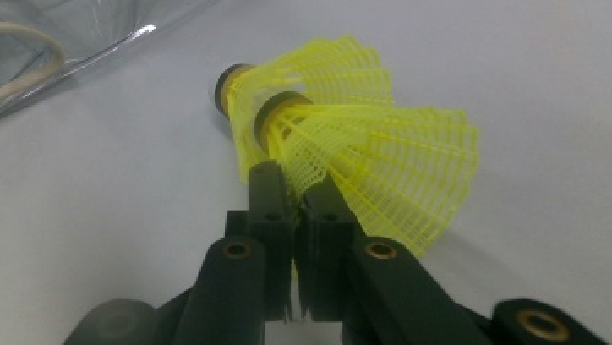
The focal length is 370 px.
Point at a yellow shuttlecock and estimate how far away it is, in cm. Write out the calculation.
Location: (396, 154)
Endpoints: (226, 72), (466, 193)
Apparent size = √((466 − 226)² + (193 − 72)²) = 269 px
Real size ≈ 10.7 cm
Depth = focal length × real size / apparent size = 370 × 10.7 / 269 = 14.7 cm
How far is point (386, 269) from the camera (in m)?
0.064
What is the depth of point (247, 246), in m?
0.071
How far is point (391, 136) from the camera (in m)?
0.132
